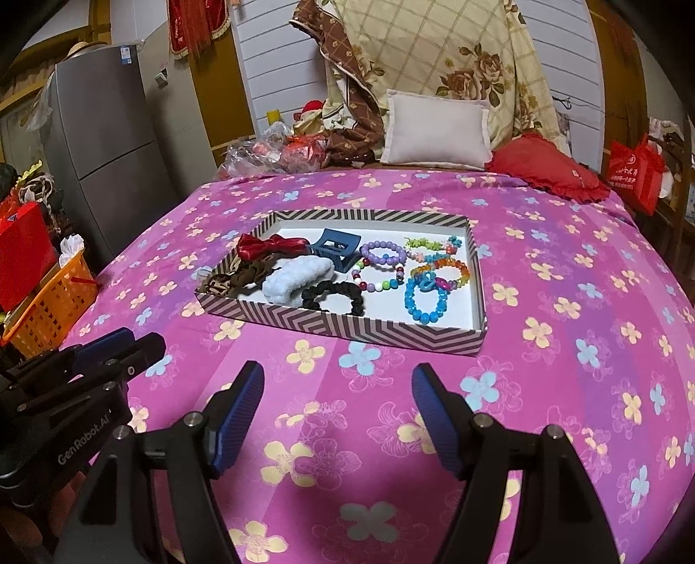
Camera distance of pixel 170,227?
65.8 cm.

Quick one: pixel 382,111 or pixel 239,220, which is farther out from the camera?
Pixel 382,111.

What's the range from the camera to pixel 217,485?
16.3 cm.

